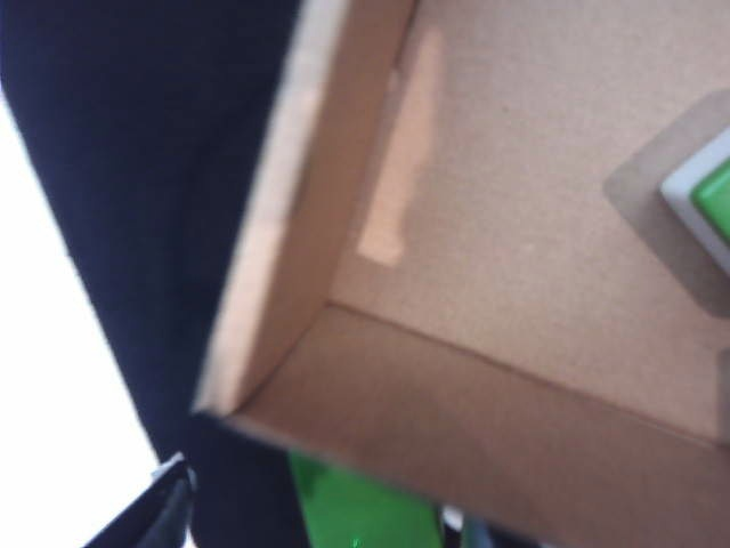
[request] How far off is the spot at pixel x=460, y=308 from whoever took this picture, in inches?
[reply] 5 inches or so.
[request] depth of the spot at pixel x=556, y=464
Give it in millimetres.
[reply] Around 102 millimetres.
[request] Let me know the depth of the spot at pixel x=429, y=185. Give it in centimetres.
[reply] About 13 centimetres from the camera.
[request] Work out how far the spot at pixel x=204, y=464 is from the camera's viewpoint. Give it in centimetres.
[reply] Approximately 16 centimetres.
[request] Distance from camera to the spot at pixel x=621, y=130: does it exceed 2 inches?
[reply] Yes
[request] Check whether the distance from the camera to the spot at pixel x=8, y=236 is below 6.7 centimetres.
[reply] No
